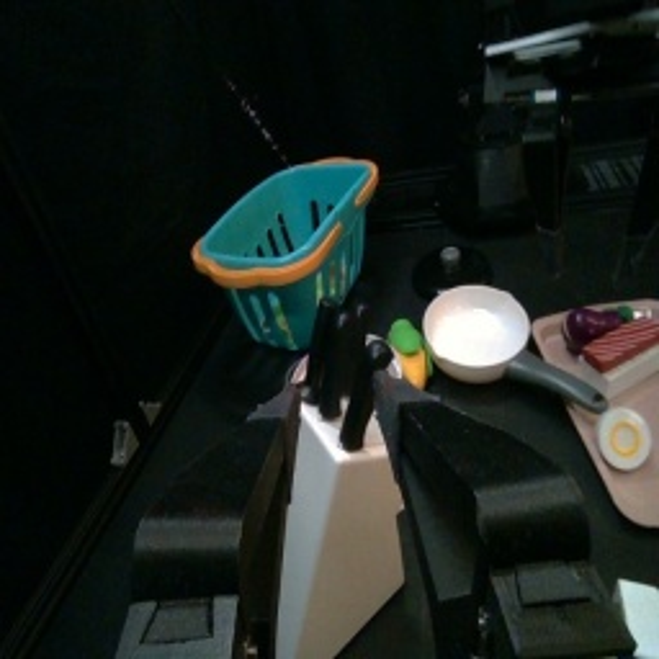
Depth-wise, how much farther is pixel x=590, y=186 than pixel x=86, y=549? -> 9.4 inches
What is the depth value of pixel x=199, y=153? -> 24.5 inches
Would you say pixel x=9, y=266 or pixel x=356, y=75 is farther from the camera? -> pixel x=356, y=75
How far is pixel x=9, y=194 from where the picture was taken? -> 14.3 inches
